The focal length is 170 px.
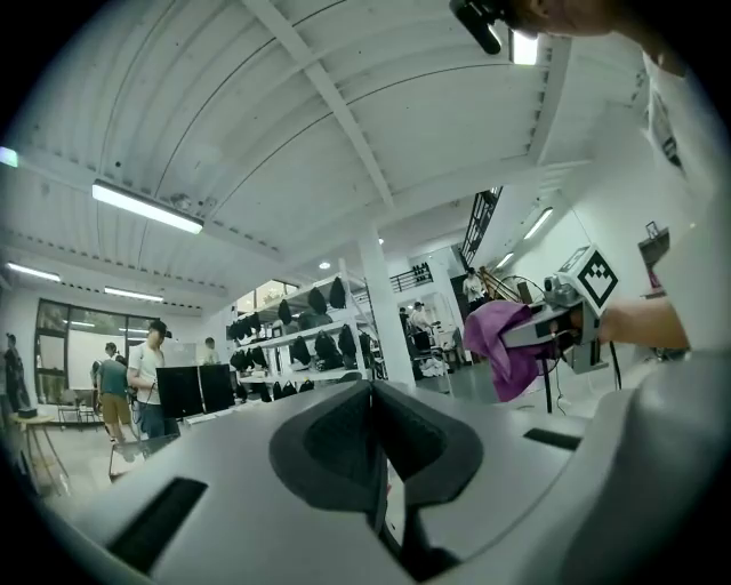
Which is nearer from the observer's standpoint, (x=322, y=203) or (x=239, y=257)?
(x=322, y=203)

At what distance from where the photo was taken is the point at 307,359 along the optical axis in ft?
5.047

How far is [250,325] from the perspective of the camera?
6.396 ft

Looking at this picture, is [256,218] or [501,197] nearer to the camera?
[256,218]

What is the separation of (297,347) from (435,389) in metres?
2.017

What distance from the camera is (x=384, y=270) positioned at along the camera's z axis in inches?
78.04

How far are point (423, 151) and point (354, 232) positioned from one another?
50.32 inches

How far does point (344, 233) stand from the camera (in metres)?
2.292

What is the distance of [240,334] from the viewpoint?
2.025 meters

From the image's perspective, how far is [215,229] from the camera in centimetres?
169.1

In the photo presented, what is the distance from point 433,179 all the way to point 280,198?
189.8cm

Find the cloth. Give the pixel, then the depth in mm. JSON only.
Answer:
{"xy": [503, 342], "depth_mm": 189}

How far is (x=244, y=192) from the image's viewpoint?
1493 millimetres

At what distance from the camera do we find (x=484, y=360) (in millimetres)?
2890

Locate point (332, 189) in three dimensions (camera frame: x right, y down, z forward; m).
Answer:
(-0.415, -1.240, 1.822)

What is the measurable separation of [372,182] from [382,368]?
6.708ft

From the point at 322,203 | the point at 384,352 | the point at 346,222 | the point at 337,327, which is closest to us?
the point at 337,327

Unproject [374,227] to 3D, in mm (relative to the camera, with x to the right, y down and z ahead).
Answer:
(74, -877, 2177)
